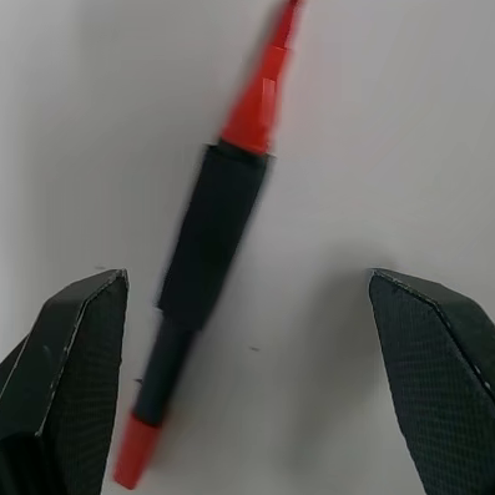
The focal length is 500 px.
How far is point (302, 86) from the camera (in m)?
0.09
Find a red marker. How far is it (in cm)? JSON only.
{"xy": [236, 161], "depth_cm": 9.6}
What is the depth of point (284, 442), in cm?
11.8
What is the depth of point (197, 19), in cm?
9.3
